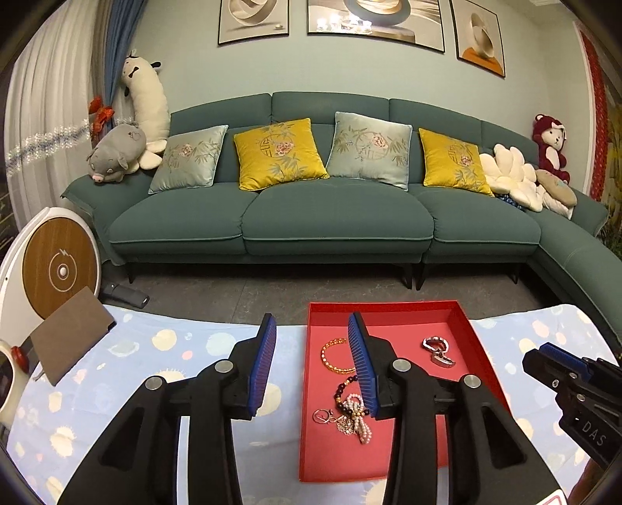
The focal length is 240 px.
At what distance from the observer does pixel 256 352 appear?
0.09 meters

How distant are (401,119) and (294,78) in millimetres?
708

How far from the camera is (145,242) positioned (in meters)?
0.82

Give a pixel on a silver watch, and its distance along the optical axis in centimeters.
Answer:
[437, 349], 30.2 centimeters

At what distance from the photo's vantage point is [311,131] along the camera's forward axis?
1159mm

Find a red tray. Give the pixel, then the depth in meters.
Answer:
(472,333), 0.280 meters

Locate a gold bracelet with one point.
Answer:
[331,356]

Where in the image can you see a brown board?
(72,336)

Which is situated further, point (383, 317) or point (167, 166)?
point (167, 166)

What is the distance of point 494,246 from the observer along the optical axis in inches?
31.53

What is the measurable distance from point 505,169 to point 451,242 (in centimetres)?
88.0

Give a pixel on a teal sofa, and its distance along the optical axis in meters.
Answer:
(331, 217), 0.818 meters

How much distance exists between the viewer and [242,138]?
111.1cm

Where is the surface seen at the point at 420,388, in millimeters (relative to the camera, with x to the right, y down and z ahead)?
(35, 42, 65)

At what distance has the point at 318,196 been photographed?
0.92 metres

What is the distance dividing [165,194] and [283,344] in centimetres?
106.3

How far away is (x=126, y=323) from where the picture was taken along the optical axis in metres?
0.34

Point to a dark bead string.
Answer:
[344,392]

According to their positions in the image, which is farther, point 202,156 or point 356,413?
point 202,156

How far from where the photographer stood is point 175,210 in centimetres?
86.3

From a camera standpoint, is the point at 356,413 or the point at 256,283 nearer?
the point at 356,413

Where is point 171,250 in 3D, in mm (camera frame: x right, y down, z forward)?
(-562, -42, 847)

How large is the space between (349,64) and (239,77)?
0.71 meters
